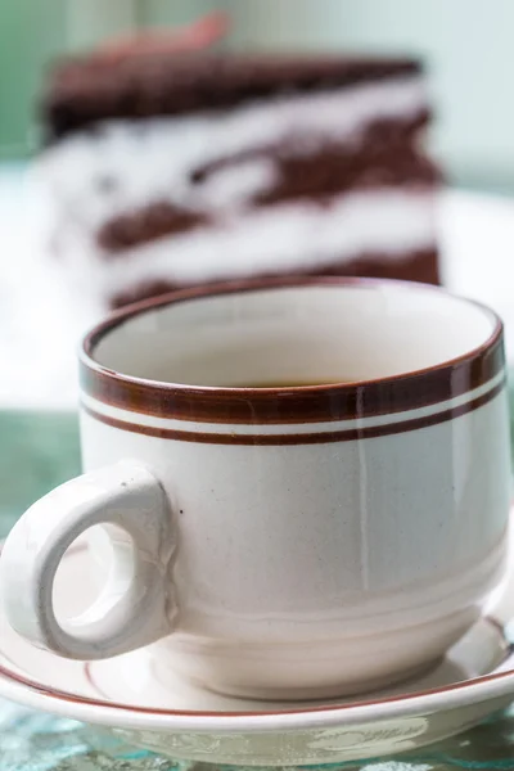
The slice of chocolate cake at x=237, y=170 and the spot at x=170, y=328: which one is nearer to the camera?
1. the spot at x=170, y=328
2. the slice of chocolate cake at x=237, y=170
1.

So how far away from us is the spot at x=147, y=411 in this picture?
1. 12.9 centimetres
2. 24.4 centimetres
2.

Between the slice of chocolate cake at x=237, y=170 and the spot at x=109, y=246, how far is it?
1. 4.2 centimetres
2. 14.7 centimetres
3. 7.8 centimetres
1.

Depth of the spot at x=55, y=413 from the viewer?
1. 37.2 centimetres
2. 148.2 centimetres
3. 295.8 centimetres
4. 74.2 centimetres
1.

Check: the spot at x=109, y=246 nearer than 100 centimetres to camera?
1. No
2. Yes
2.

